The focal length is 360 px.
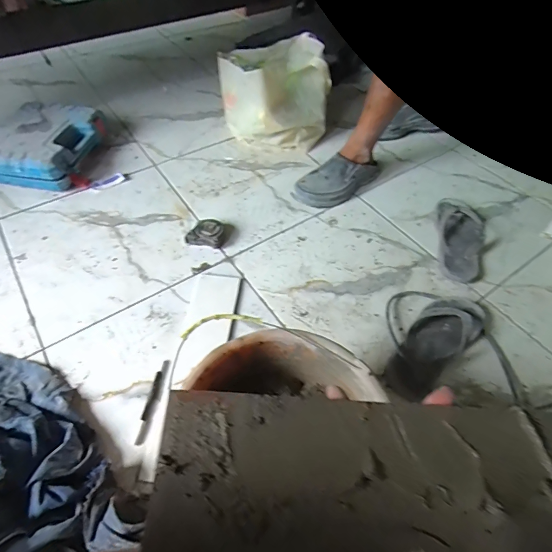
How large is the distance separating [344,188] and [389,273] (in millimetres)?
274

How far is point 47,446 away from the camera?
0.529m

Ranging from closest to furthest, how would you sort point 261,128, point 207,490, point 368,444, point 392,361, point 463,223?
1. point 207,490
2. point 368,444
3. point 392,361
4. point 463,223
5. point 261,128

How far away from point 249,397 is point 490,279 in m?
0.753

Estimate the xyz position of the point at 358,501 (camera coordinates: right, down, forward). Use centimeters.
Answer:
(5.8, 15.8, 24.9)

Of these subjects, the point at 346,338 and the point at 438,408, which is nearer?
the point at 438,408

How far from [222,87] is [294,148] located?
30.7cm

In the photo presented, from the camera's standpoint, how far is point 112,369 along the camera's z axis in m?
0.650

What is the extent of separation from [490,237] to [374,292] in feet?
1.245

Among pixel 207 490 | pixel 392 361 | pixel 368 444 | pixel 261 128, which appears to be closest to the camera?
pixel 207 490

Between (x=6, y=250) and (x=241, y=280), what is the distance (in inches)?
21.14

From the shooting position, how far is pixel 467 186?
1010 mm

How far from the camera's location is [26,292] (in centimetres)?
74.6

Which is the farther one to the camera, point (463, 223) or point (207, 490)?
point (463, 223)

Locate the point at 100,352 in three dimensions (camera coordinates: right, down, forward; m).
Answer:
(-0.328, 0.143, 0.665)

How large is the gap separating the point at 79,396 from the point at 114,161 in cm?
68.6

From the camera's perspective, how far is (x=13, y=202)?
886 millimetres

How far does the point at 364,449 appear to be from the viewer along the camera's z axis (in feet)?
0.865

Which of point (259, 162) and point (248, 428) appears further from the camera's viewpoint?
point (259, 162)

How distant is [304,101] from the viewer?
1017 millimetres

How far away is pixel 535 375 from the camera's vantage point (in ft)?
2.224

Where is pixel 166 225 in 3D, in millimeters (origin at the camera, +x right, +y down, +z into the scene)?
(-269, -124, 872)

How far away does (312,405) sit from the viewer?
277 millimetres
